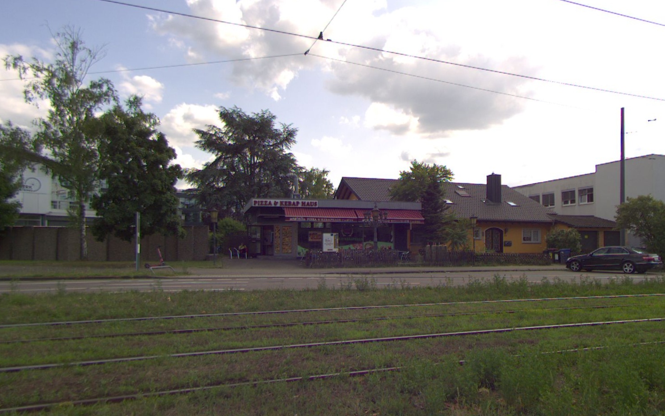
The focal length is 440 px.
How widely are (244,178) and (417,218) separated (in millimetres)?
35867

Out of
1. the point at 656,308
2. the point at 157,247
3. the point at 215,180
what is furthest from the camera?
the point at 215,180

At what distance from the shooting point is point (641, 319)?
25.0 ft

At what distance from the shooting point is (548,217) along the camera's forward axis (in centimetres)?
3763

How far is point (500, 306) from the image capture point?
358 inches

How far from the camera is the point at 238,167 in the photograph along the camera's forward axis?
211 ft

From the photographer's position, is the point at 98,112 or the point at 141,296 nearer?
the point at 141,296

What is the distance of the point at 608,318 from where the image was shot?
7658mm

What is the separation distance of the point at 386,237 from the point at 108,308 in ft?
86.2

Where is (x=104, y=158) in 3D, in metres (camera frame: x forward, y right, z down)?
(28.17, -13.84, -2.86)

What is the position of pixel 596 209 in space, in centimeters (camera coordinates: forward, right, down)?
(4392, 2746, 14)

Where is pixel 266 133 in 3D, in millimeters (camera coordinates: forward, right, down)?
(58284, -8456, -9220)

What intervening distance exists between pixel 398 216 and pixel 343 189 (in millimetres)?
15892

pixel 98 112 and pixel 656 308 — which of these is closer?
pixel 656 308

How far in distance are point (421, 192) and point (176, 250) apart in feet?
56.8

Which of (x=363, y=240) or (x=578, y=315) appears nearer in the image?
(x=578, y=315)

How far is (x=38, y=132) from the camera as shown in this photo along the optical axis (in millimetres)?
26739

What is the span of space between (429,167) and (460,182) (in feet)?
44.4

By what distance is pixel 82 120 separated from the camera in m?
30.0

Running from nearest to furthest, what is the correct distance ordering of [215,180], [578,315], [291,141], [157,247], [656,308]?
[578,315] < [656,308] < [157,247] < [215,180] < [291,141]

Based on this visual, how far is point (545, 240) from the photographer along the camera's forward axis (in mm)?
32588

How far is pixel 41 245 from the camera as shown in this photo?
32670 millimetres

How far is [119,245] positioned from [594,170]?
44360mm
